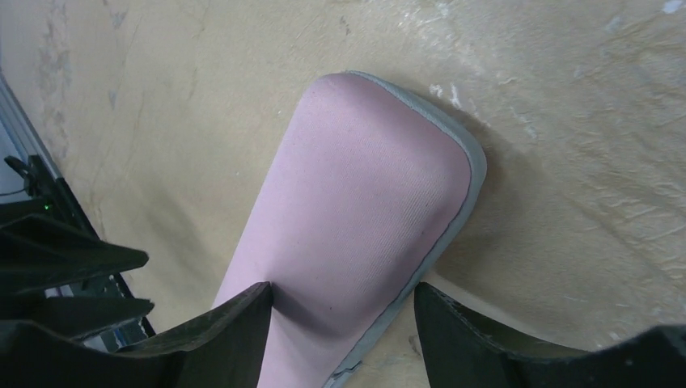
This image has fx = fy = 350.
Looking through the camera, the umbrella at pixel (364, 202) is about 0.121 meters away.
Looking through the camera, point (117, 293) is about 0.397 meters away.
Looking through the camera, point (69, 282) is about 0.207 meters away.
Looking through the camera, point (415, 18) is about 0.149 meters away.
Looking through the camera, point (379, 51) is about 0.161 meters away.
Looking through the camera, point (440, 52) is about 0.146 meters away.
